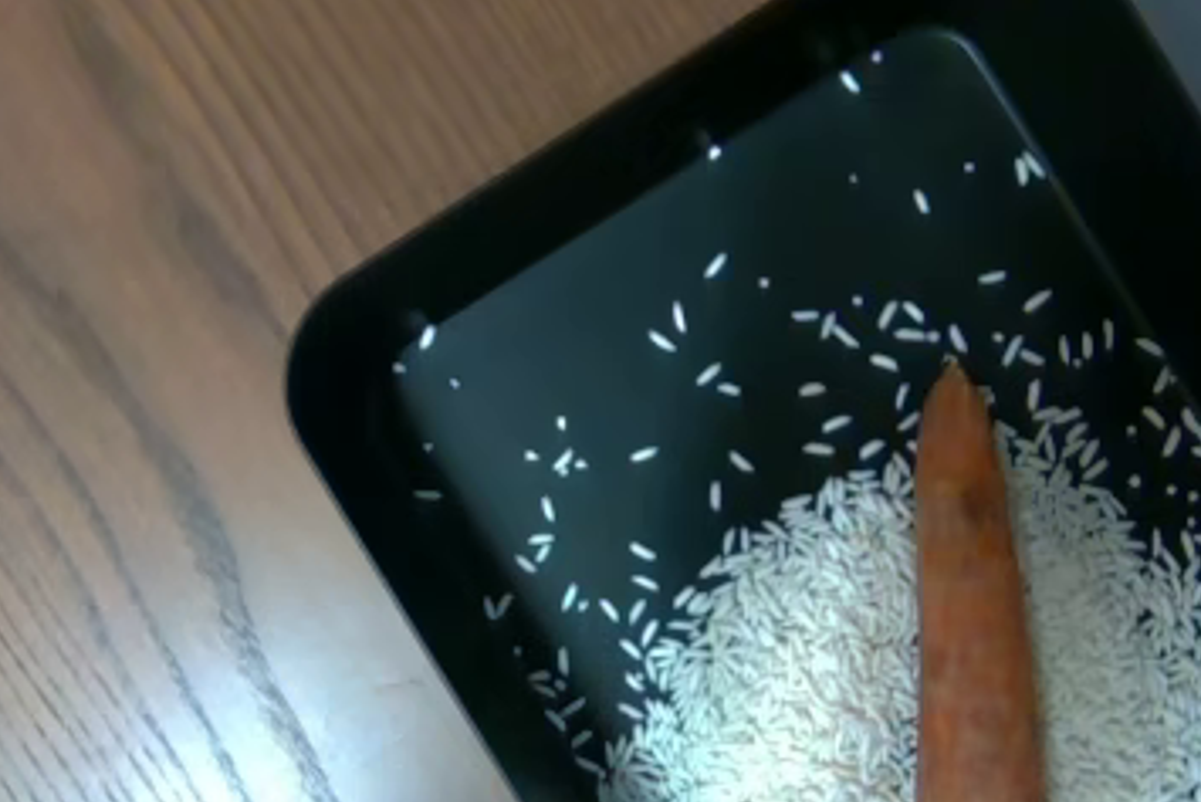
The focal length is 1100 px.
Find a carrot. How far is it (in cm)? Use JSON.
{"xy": [982, 766], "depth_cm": 23.3}
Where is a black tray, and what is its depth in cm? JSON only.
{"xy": [1179, 272], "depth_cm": 23.8}
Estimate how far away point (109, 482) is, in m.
0.275
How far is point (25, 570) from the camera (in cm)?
27.9
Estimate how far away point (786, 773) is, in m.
0.258
